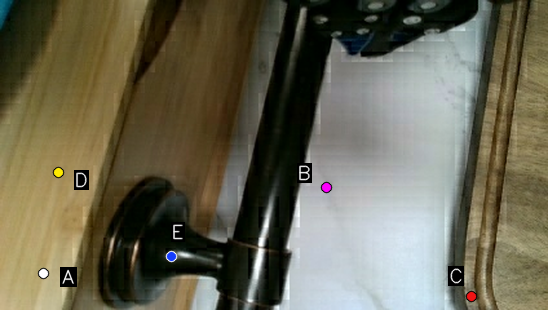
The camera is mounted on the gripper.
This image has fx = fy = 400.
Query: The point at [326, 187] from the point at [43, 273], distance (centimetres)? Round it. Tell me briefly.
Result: Best guess: 15 centimeters.
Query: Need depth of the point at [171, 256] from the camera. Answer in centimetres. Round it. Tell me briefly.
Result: Estimated at 13 centimeters.
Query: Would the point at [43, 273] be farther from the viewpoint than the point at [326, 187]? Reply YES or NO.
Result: NO
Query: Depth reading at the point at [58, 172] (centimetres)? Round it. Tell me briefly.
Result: Close to 12 centimeters.
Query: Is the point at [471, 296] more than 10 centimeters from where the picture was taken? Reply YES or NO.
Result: YES
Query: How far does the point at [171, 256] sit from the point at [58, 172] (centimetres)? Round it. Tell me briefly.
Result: About 4 centimeters apart.
